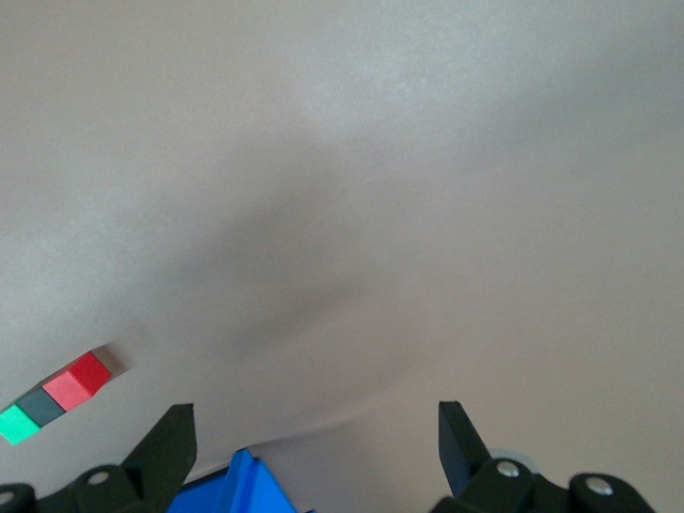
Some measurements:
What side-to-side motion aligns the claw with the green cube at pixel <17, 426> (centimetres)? Left 31.0 centimetres.
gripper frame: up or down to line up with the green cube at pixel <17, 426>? Down.
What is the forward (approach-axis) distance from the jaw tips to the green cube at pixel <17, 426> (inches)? 9.1 inches.
